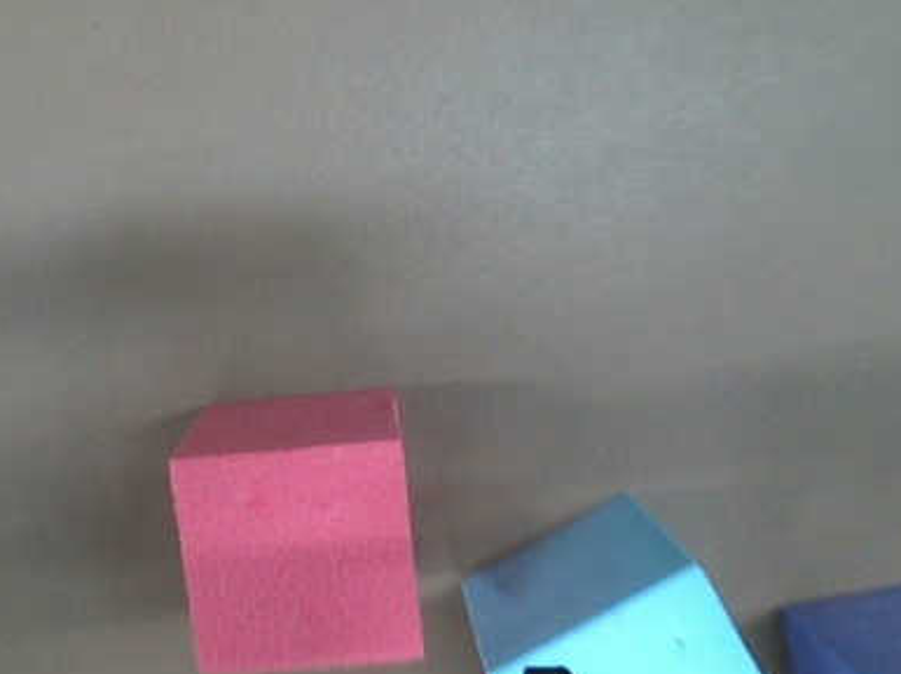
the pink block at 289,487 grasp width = 6 cm
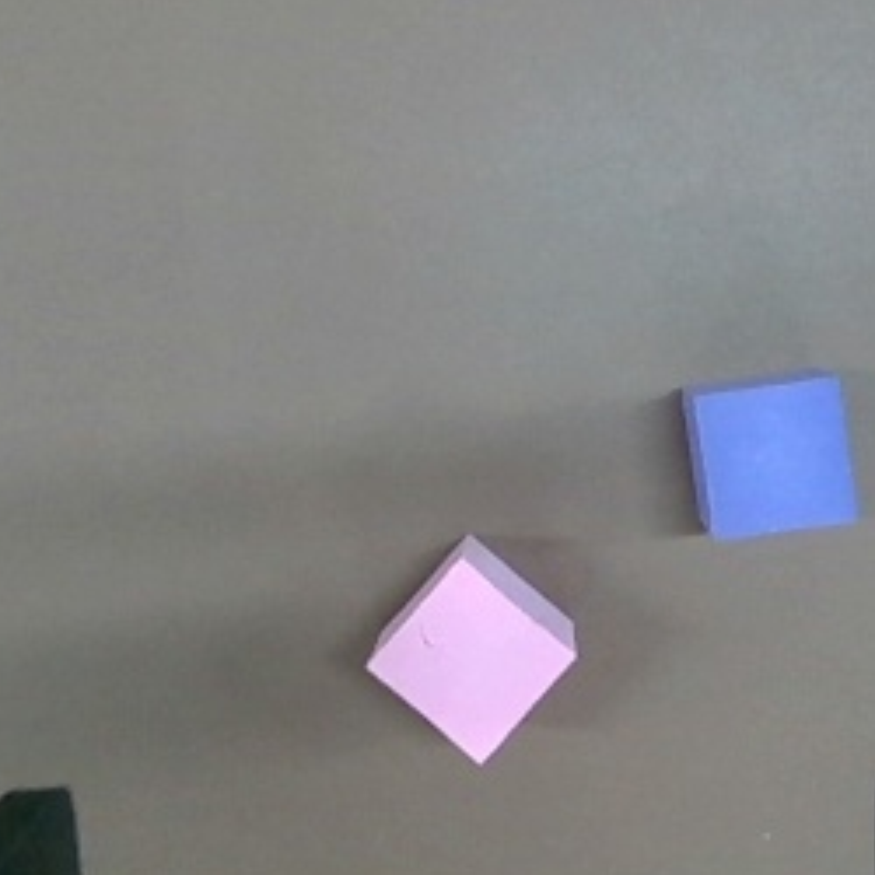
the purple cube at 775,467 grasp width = 6 cm
